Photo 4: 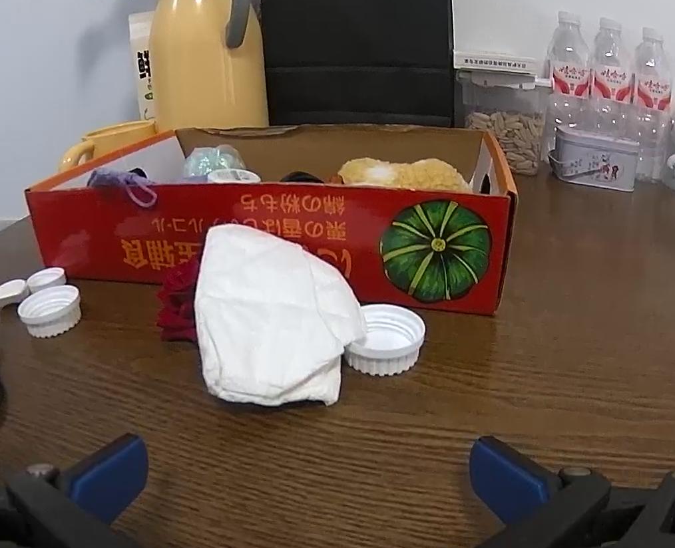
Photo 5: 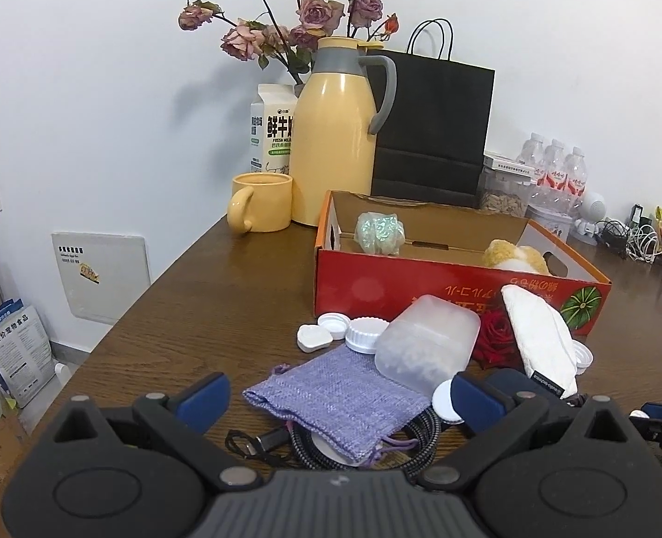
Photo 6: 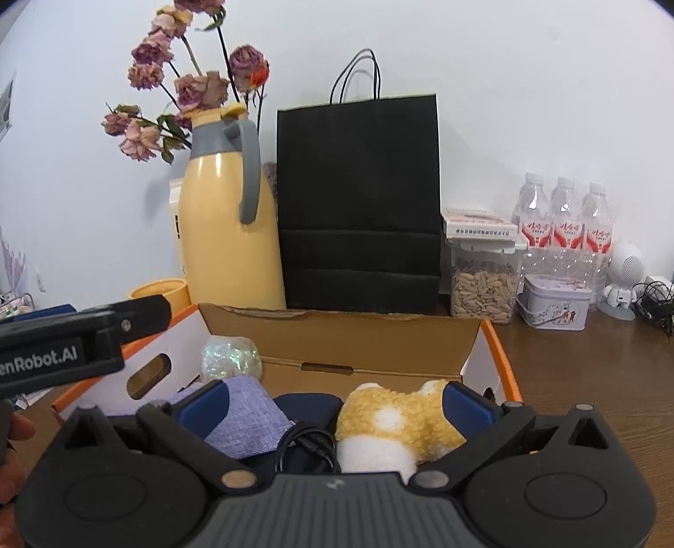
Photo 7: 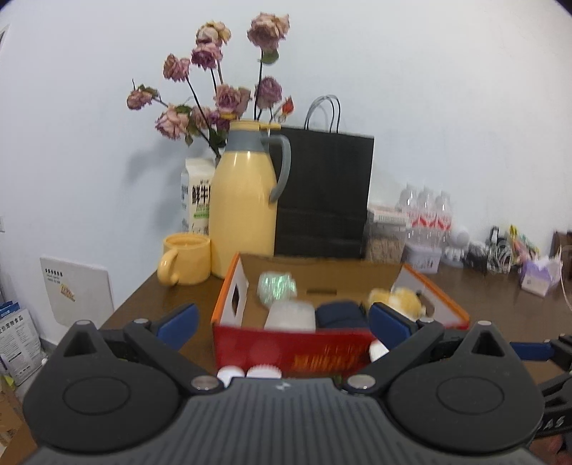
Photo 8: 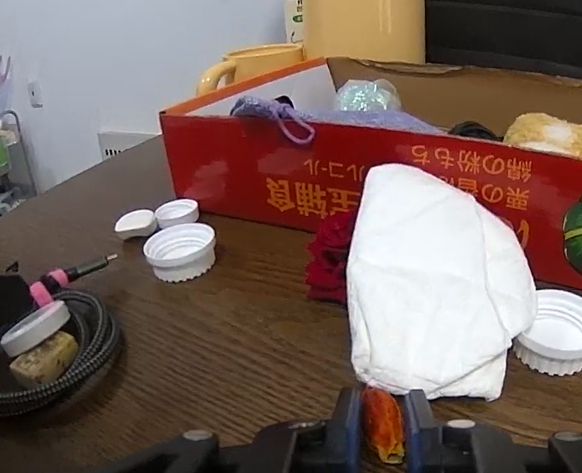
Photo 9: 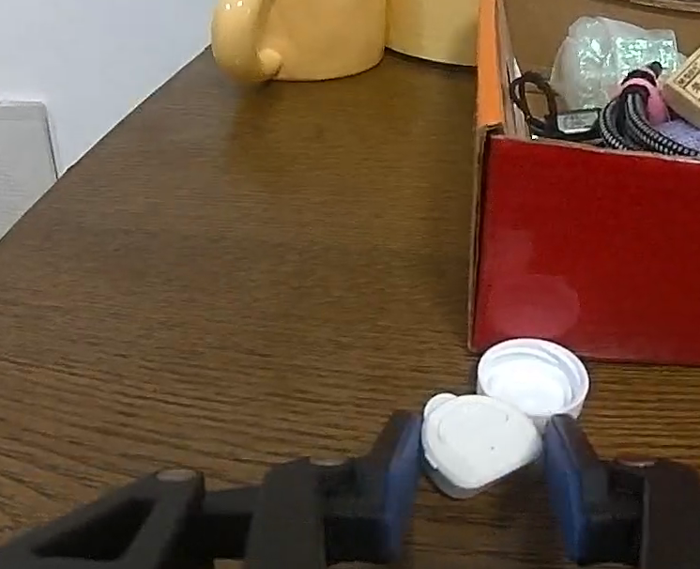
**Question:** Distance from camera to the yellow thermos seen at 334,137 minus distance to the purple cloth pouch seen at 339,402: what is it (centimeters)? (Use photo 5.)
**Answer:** Depth difference is 30.6 centimeters.

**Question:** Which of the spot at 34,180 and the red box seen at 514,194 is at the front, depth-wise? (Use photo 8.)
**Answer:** The red box seen at 514,194, I think.

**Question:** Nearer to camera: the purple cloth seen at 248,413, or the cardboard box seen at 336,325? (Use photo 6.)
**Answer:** Should be the purple cloth.

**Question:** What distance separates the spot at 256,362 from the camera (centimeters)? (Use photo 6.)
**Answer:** The spot at 256,362 sits about 31.2 centimeters away.

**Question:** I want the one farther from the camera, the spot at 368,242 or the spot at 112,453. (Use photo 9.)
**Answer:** The spot at 368,242 is the more distant one.

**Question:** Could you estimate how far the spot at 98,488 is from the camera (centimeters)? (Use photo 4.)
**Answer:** About 9.2 centimeters from the camera.

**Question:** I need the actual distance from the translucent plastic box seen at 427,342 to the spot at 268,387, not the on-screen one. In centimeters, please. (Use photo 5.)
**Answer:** About 11.2 centimeters.

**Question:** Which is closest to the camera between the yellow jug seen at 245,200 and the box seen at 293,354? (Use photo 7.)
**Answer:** The box is closer.

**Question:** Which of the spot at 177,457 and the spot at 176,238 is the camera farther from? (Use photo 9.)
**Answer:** The more distant is the spot at 176,238.

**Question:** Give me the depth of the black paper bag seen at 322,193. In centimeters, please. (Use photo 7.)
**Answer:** 63.7 centimeters from the camera.

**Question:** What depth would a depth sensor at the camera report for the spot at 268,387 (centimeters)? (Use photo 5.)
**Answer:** That's 20.1 centimeters.

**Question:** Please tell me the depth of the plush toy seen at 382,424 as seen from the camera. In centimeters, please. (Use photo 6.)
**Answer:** It's roughly 19.1 centimeters from the lens.

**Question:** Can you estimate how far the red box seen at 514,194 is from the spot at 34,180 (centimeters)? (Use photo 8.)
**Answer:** Somewhere around 186.3 centimeters.

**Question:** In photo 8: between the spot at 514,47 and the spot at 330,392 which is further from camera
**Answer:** Looks like the spot at 514,47.

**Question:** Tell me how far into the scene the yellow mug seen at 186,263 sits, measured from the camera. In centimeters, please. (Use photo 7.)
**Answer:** Approximately 47.4 centimeters.

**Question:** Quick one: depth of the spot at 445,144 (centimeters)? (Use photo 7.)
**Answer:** I'd estimate 69.9 centimeters.

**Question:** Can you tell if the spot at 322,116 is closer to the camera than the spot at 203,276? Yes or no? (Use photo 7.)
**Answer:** no

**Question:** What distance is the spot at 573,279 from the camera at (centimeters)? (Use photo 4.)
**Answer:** That's 31.6 centimeters.

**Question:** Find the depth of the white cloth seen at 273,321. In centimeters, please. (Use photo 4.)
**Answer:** 21.7 centimeters, roughly.

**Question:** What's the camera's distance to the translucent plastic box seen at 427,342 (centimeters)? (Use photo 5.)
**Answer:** The depth is 23.1 centimeters.

